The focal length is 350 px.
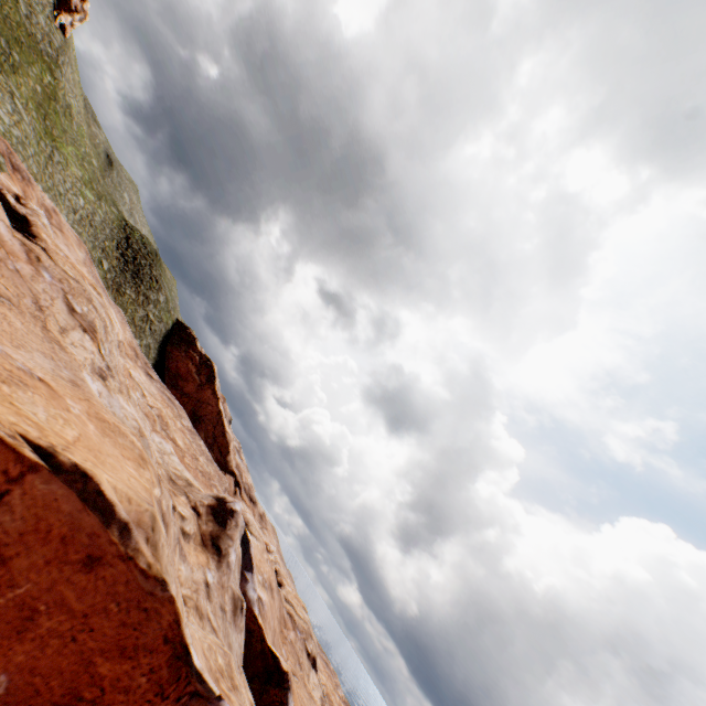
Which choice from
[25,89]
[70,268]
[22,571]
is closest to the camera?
[22,571]

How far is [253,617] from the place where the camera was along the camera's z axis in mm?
27047

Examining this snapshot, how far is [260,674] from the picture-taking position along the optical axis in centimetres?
2559

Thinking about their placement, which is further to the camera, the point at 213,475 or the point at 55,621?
the point at 213,475

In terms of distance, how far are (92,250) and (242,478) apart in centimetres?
3753

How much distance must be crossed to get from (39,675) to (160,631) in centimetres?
239

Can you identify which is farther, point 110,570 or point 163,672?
point 163,672

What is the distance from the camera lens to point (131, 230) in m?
52.7

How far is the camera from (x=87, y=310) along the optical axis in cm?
1902

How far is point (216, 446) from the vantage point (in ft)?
174

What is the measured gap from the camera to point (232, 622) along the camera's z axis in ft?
71.1

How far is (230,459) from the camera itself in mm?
54156

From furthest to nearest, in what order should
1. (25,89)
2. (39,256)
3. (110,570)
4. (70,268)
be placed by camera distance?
(25,89) > (70,268) > (39,256) > (110,570)

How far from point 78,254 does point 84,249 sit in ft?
7.40

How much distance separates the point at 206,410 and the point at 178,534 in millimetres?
36819

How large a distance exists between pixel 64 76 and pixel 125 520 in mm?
65252

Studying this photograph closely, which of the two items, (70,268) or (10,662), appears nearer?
(10,662)

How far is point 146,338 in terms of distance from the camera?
46.8 meters

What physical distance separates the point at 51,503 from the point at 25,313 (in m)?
10.7

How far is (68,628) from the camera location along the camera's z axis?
8.05 m

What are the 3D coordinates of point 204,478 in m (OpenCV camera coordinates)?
(-13.36, 11.27, 31.78)

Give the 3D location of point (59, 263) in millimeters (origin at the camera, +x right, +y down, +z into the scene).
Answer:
(-15771, -4823, 18938)

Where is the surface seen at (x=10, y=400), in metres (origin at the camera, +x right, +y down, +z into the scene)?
(-8.19, 1.15, 8.45)
